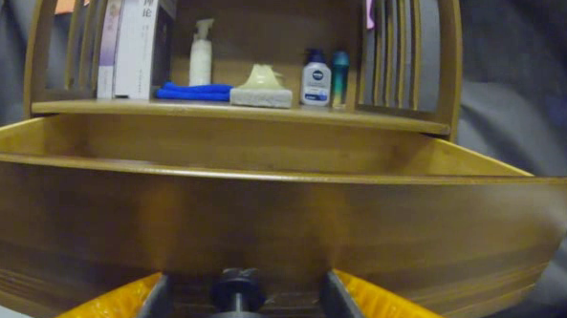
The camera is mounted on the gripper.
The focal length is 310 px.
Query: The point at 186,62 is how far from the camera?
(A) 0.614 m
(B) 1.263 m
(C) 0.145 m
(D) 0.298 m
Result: A
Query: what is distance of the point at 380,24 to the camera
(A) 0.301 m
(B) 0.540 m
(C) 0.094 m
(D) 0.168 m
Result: B
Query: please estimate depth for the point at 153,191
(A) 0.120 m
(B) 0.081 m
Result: A
